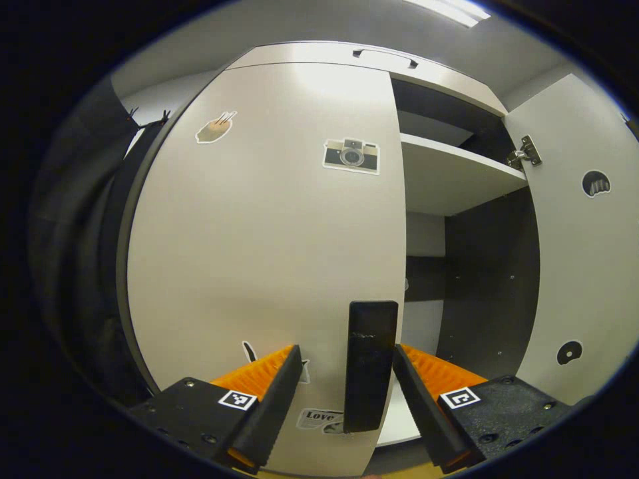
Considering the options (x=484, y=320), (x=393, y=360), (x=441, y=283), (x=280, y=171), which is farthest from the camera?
(x=441, y=283)

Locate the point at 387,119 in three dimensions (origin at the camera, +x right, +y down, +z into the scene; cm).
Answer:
(6.4, -14.0, 17.7)

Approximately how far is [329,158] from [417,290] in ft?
1.43

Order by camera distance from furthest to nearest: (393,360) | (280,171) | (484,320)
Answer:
(484,320)
(280,171)
(393,360)

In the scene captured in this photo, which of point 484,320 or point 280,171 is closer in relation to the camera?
point 280,171

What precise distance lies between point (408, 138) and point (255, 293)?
0.22 metres

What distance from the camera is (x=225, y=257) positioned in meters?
0.15

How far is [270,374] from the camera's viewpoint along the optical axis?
97mm

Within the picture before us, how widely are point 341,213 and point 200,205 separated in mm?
114

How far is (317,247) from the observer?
0.493 feet

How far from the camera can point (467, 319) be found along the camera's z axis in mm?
345

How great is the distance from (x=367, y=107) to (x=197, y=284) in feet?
0.80

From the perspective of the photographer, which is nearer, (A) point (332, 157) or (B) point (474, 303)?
(A) point (332, 157)

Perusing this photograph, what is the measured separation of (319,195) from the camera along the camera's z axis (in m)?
0.16

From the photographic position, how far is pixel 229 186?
0.16 m

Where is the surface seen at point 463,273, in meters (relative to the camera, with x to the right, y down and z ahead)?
(0.313, 0.086, 0.384)

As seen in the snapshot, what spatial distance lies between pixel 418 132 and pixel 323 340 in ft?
1.44

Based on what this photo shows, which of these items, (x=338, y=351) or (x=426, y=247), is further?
(x=426, y=247)

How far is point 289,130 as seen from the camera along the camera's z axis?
0.17 m

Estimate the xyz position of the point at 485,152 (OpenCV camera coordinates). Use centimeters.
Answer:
(31.3, -19.9, 28.5)

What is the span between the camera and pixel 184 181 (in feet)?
0.51

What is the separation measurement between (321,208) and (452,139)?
40.0cm

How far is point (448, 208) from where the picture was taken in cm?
39.3
